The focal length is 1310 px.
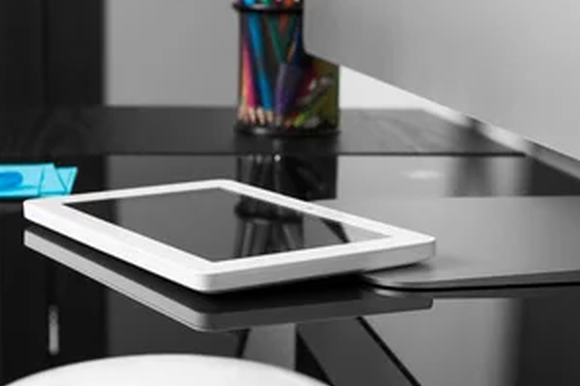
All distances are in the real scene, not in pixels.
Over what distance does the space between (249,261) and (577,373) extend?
17 centimetres

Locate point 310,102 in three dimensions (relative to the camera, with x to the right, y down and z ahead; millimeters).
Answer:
(20, -86, 1267)

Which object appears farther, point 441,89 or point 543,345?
point 441,89

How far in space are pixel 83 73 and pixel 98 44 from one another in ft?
0.21

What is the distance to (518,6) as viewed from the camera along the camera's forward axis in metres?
0.66

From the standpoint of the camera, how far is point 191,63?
2.58 m

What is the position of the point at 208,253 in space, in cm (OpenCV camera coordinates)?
(-4, 3, 64)

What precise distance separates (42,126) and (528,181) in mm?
528

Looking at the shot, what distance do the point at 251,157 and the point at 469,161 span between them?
0.61 feet

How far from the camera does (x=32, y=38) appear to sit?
99.1 inches

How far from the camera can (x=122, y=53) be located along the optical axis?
2.56 metres

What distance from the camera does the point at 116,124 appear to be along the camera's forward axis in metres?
1.34

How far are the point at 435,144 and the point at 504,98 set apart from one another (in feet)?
1.79

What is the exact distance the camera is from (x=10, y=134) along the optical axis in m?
1.24

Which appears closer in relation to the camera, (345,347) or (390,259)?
(345,347)

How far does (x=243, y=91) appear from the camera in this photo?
4.22 feet

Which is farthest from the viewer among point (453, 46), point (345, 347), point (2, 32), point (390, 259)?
point (2, 32)

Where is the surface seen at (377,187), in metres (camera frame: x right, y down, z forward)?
(0.07, 0.00, 0.98)

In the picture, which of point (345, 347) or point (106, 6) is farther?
point (106, 6)

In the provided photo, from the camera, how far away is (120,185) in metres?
0.95

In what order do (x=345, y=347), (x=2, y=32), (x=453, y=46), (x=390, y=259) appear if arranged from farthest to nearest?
(x=2, y=32)
(x=453, y=46)
(x=390, y=259)
(x=345, y=347)

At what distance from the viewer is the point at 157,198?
0.79 metres

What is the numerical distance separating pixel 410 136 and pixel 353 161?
190 millimetres
